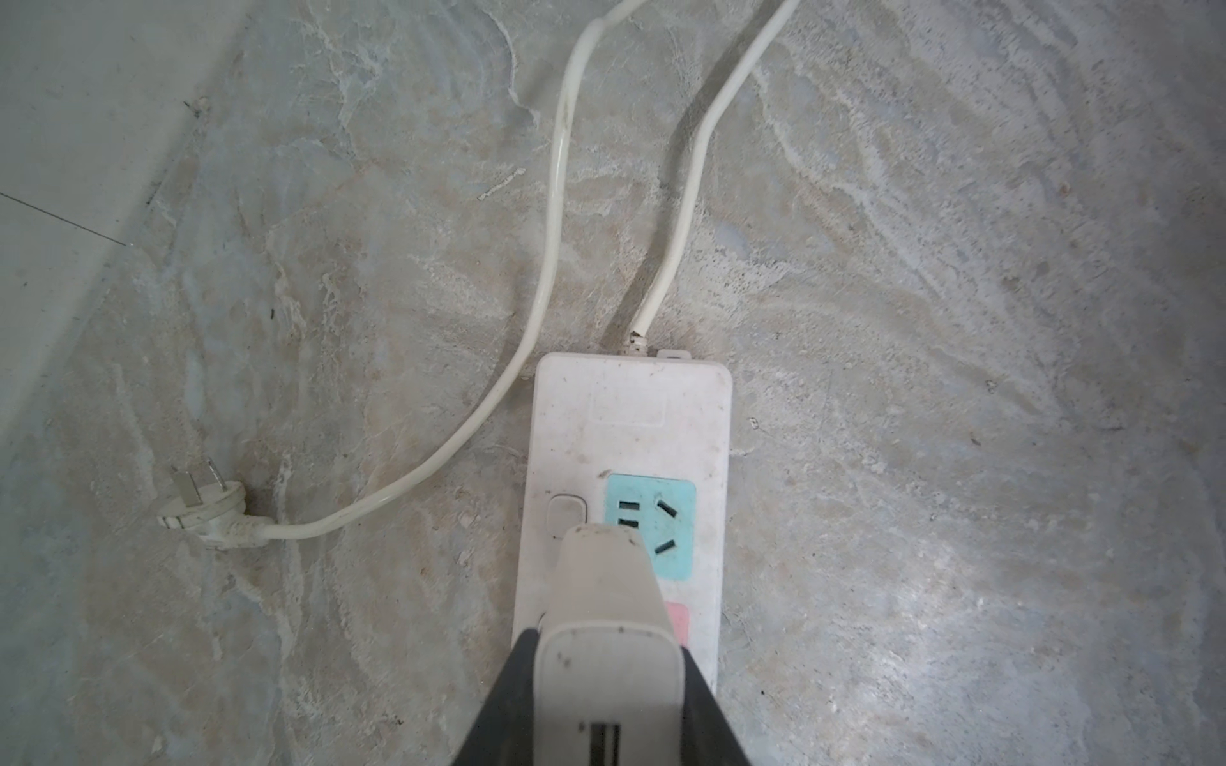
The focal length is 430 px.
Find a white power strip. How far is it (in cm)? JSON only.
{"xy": [632, 419], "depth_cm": 16.7}
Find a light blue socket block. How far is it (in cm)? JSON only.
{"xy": [661, 528], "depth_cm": 16.0}
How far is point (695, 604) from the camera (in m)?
0.156
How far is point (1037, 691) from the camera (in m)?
0.164
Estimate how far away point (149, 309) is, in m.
0.233
